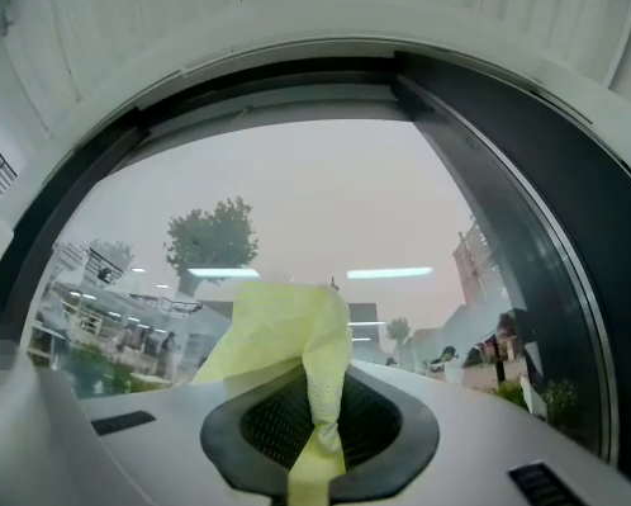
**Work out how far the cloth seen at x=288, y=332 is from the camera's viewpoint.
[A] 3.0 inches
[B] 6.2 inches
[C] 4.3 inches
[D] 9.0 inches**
[A] 3.0 inches

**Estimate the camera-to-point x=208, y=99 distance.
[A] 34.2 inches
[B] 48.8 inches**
[A] 34.2 inches

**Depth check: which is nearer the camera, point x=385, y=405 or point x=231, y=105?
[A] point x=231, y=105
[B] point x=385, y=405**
[B] point x=385, y=405

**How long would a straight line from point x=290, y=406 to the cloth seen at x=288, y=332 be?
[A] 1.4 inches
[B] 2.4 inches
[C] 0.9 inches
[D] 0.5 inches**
[A] 1.4 inches

